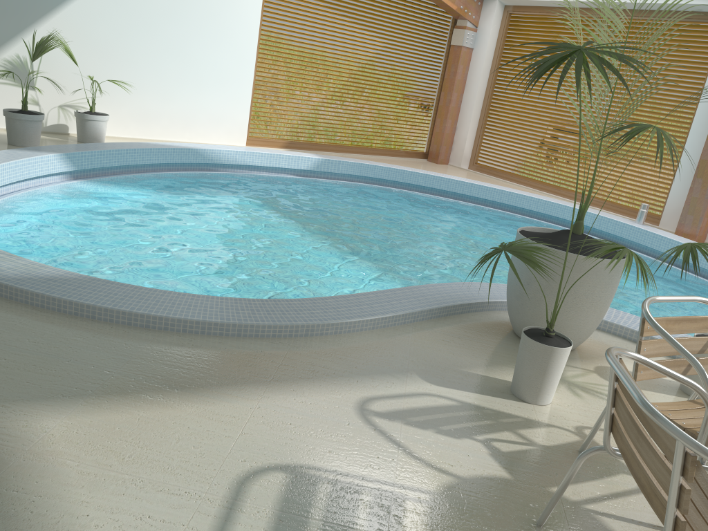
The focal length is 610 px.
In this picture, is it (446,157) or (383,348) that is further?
(446,157)

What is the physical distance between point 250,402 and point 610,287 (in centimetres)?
218

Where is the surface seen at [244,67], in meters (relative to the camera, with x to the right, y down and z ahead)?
(-1.65, -2.97, 9.20)

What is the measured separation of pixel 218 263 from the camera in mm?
5024

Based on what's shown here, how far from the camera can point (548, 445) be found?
8.80ft

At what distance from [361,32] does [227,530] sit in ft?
33.3

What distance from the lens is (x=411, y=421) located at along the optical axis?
2.68m

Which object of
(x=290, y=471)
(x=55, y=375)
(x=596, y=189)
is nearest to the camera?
(x=290, y=471)

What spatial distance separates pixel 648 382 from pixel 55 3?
7677 mm

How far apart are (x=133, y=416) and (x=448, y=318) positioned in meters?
2.18

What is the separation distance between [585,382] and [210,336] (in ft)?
6.70

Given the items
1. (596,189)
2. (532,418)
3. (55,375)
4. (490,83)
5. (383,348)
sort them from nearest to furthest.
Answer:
1. (55,375)
2. (532,418)
3. (383,348)
4. (596,189)
5. (490,83)

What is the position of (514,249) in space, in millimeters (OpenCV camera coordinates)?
(753, -76, 2884)

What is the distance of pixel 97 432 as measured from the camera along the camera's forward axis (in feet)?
7.35

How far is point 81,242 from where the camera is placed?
494 cm

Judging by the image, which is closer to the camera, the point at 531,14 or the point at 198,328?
the point at 198,328

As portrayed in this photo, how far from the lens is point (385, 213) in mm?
7946

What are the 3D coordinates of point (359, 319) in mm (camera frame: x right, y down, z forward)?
(30, 305, 3489)

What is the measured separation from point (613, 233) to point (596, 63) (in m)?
6.84

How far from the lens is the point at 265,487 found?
83.1 inches

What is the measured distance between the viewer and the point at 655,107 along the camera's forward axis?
30.6 ft

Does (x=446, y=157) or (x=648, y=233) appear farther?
(x=446, y=157)

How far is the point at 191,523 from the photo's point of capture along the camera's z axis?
189cm
